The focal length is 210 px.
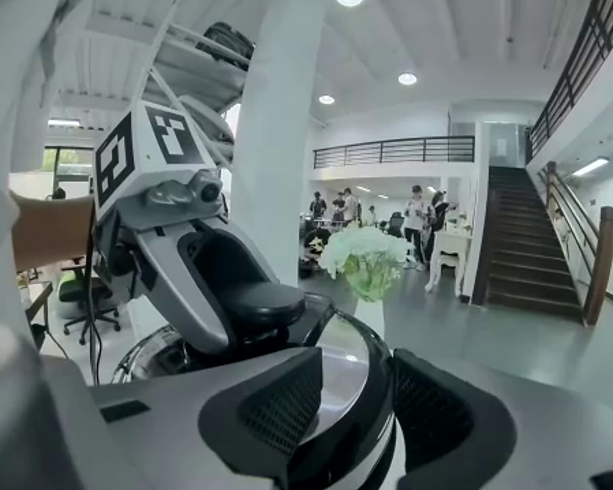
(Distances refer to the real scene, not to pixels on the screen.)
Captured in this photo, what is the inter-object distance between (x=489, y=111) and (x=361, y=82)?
4.397 metres

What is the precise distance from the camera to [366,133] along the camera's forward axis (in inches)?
267.39

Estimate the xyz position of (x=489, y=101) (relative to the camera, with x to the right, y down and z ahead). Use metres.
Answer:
(5.410, -4.690, 4.065)

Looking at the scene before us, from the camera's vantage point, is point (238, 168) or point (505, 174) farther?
point (505, 174)

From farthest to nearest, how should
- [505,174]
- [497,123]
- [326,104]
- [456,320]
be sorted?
[326,104] → [497,123] → [505,174] → [456,320]

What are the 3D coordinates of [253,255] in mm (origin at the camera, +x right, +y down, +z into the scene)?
(-51, 10, 201)

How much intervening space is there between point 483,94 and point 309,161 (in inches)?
261.33

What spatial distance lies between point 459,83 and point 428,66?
113.2 cm

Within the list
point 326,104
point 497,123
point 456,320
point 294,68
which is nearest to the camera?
point 294,68

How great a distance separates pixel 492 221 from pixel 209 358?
2.486 meters

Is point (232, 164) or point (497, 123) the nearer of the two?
point (232, 164)

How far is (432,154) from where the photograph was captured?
213.05 inches

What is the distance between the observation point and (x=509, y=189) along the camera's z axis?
10.086 ft

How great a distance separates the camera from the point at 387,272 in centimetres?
33.5

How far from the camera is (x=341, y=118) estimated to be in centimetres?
733.6

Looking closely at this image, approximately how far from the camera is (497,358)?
0.937 meters

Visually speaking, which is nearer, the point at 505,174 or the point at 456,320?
the point at 456,320

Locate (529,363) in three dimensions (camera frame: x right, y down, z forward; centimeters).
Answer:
(146.5, 84.3, 76.6)

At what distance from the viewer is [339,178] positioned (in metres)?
7.337

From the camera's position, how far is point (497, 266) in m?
1.909

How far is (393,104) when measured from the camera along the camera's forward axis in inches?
234.32

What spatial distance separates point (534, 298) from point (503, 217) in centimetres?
181.0

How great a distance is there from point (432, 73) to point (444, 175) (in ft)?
11.048
